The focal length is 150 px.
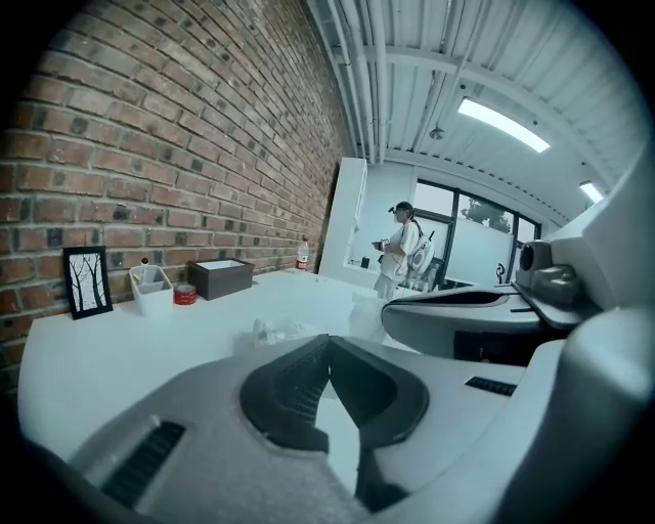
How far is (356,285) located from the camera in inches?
60.73

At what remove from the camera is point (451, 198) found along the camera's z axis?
7.920 ft

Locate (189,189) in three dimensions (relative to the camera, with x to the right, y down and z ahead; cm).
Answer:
(-42.0, -21.6, 35.5)

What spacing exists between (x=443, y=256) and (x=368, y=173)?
2063 mm

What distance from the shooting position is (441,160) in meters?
2.11

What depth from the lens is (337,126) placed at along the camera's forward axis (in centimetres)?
125.8

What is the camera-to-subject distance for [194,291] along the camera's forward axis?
0.36m

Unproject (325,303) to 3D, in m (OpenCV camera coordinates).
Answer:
(-0.006, 0.170, 0.599)

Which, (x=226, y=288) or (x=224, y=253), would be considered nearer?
(x=226, y=288)

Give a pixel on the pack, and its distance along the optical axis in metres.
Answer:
(277, 331), 0.239 metres

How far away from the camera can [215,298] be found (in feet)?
1.35

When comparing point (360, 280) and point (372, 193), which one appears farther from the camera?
point (372, 193)

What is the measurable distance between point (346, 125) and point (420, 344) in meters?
2.18

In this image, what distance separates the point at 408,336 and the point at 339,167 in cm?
189.4

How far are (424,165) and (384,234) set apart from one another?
1474 millimetres

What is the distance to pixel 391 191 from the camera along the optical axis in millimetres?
2437

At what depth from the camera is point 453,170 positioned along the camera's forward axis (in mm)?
2072

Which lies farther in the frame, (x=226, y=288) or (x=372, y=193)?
(x=372, y=193)
